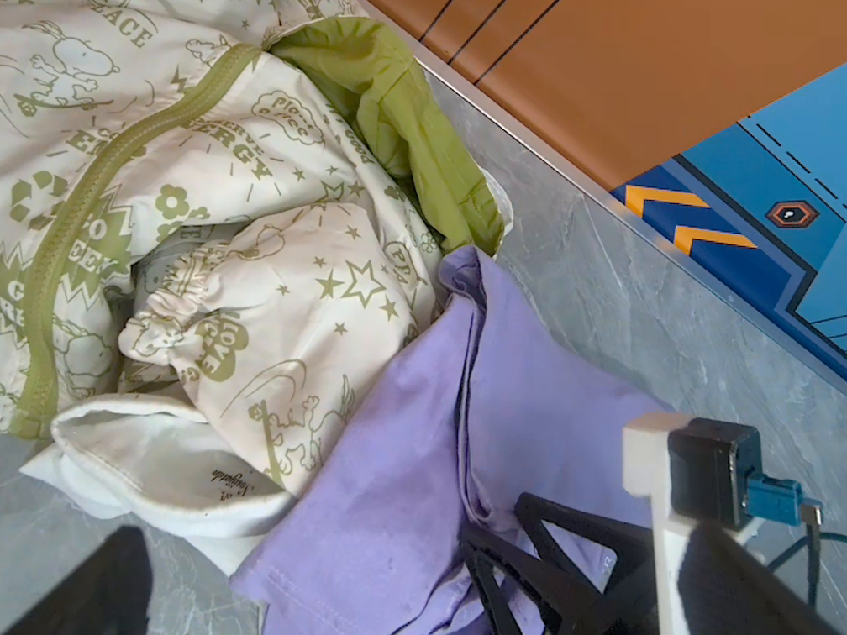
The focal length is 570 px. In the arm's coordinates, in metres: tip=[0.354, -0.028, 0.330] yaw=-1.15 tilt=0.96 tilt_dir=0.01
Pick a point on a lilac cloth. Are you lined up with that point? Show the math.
Lilac cloth: at (488, 418)
Going straight down, the gripper lands at: (199, 515)
Error right in the image ≈ 0.156 m
Error up in the image ≈ 0.045 m
Image right, in the arm's axes = (cos(yaw), sin(yaw)) = (cos(-1.15), sin(-1.15)) = (0.408, -0.913)
Image up, in the arm's axes = (-sin(yaw), cos(yaw)) = (0.913, 0.408)
Move = error right · image right + error up · image up = 0.156 · (0.408, -0.913) + 0.045 · (0.913, 0.408) = (0.105, -0.124) m
Goal = tip + move = (0.354, -0.028) + (0.105, -0.124) = (0.459, -0.152) m
Length of the move = √(0.105² + (-0.124)²) = 0.162 m
Lined up (within 0.02 m)? 0.162 ≥ 0.02, so no
